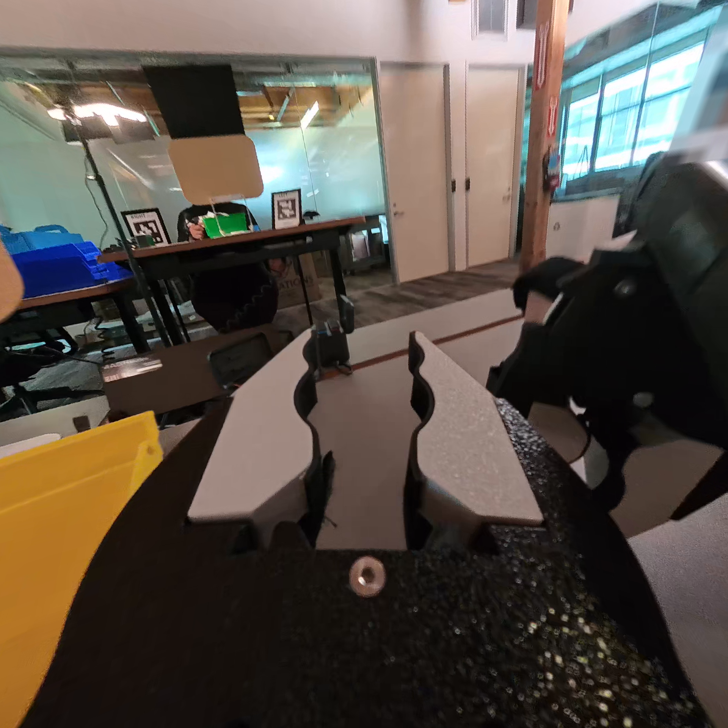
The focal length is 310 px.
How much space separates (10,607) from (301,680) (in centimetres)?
25.0

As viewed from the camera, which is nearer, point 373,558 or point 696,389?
point 373,558

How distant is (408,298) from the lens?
11.502 feet

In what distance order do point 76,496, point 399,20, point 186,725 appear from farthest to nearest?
point 399,20, point 76,496, point 186,725

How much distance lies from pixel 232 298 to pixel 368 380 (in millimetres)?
1477

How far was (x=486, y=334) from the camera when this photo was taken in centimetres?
49.6

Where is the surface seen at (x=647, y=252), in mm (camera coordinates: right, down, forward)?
(90, -35, 97)

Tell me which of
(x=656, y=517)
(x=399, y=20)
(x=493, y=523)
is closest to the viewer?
(x=493, y=523)

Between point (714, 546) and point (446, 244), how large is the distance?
187.61 inches

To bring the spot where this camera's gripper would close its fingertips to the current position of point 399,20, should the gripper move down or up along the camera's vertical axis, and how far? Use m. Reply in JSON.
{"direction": "up", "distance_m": 3.634}

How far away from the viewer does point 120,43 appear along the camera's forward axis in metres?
2.52

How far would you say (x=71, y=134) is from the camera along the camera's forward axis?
1.12 m

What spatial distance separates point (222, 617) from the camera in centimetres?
4.5

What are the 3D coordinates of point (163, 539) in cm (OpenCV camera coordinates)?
(-3.8, 3.3, 5.8)

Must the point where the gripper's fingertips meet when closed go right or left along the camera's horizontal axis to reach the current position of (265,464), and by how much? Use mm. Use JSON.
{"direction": "left", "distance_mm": 24}

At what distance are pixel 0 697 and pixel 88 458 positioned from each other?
11.8 cm

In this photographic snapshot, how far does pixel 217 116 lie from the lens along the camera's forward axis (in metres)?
1.20

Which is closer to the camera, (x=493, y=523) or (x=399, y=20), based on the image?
(x=493, y=523)

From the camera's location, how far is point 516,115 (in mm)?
4163

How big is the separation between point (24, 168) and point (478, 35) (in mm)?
4866

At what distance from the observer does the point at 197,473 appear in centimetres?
7.0

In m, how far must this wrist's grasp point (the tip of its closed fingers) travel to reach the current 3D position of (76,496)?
0.18

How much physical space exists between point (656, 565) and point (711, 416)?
114 millimetres

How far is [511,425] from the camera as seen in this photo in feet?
0.28

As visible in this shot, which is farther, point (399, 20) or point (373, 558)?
point (399, 20)

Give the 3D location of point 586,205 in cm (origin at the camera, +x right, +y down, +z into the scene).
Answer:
(263.5, -188.3, 362.5)

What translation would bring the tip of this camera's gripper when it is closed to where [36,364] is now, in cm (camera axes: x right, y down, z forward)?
(-188.2, 1.6, 160.5)
